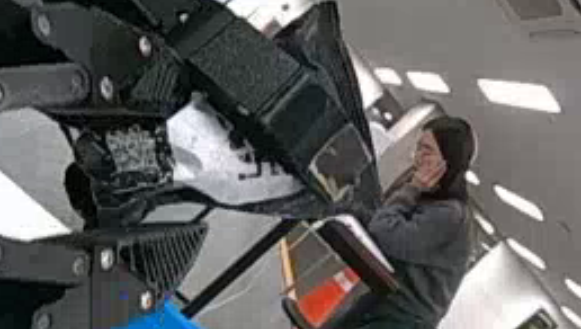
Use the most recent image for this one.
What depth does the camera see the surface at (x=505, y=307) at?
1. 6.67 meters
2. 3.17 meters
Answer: 1
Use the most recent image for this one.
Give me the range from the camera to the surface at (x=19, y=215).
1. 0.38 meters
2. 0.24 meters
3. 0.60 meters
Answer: 3
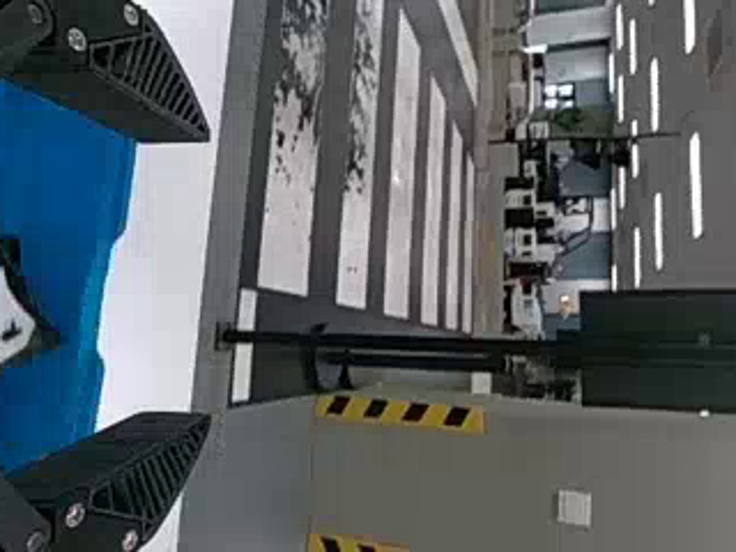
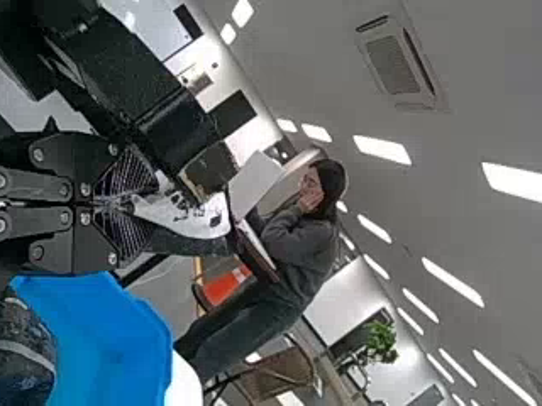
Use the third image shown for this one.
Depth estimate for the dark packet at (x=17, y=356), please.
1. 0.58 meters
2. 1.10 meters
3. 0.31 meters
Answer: 3
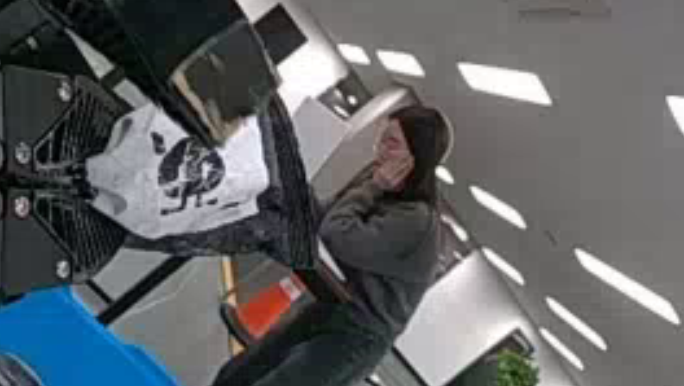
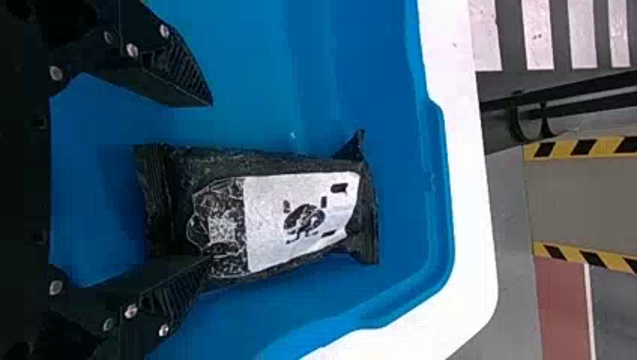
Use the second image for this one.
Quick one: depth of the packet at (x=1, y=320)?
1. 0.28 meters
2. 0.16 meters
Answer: 1
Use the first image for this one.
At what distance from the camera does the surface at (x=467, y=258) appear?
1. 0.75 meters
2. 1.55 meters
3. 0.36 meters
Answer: 2
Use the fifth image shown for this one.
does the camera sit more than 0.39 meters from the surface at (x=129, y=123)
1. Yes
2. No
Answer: 2
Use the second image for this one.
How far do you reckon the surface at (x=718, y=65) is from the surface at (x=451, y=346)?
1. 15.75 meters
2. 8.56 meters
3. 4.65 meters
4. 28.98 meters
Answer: 3
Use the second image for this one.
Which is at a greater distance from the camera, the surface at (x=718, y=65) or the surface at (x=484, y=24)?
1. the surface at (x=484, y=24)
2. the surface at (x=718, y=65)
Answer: 1
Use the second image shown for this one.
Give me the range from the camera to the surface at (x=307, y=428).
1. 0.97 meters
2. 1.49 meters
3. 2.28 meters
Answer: 3
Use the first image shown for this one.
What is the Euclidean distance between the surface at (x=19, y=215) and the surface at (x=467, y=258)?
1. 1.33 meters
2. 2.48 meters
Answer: 1
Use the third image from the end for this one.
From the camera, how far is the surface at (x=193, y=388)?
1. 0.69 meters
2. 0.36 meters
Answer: 1
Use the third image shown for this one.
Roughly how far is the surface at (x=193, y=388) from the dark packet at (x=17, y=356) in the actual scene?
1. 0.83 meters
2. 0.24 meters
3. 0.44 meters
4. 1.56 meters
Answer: 3
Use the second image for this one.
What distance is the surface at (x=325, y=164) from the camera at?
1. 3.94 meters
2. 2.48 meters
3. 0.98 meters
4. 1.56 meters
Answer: 2
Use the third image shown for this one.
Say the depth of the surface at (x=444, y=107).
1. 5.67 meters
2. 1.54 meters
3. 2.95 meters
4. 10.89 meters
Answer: 3
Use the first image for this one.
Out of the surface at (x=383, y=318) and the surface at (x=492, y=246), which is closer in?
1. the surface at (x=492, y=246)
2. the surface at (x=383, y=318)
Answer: 2
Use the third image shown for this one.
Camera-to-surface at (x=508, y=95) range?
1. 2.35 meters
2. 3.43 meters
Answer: 1
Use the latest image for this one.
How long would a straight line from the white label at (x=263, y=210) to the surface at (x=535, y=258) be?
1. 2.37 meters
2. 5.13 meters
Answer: 1
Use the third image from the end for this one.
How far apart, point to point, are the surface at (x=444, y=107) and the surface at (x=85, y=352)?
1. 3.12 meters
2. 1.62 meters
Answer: 1
